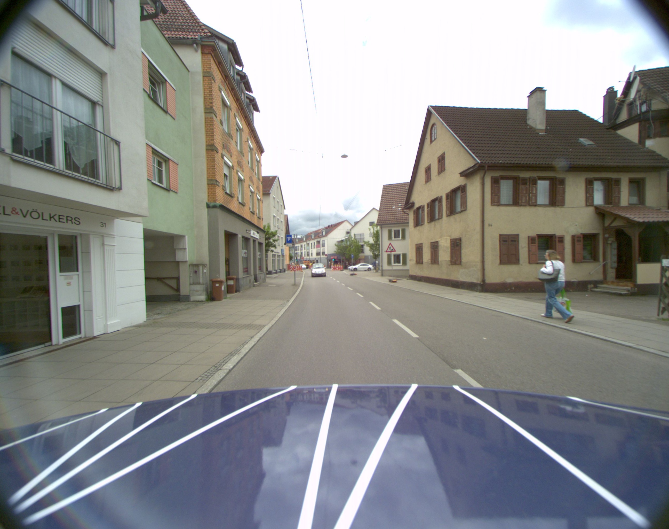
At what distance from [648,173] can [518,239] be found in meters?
7.39

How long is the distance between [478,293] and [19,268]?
15316mm

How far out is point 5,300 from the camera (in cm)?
578

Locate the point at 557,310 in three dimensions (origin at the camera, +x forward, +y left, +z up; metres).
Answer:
(5.82, -5.48, -1.08)

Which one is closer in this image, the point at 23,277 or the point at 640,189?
the point at 23,277

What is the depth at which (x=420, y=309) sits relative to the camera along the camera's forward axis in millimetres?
8093

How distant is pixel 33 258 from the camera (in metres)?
5.75

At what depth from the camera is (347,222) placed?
77.5 m

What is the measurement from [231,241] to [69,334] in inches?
324

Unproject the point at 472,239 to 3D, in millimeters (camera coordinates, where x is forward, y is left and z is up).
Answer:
(11305, -6597, 1323)

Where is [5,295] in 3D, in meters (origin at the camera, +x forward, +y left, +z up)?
(5.79, 8.14, -0.69)

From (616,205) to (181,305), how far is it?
66.8ft

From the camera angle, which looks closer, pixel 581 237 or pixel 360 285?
pixel 581 237

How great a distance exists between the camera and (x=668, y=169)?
11205 mm

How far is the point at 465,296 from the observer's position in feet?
35.1

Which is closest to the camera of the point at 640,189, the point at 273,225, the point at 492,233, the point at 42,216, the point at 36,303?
the point at 42,216

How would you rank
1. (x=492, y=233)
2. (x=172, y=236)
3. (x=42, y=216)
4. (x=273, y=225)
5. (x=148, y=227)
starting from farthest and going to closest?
(x=273, y=225) → (x=492, y=233) → (x=172, y=236) → (x=148, y=227) → (x=42, y=216)

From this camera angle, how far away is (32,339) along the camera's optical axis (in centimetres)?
540

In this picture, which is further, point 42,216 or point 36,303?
point 36,303

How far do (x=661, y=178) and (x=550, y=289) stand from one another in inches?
519

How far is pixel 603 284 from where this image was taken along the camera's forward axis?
443 inches

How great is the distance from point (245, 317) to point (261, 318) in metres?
0.64

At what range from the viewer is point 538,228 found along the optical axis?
1100 cm
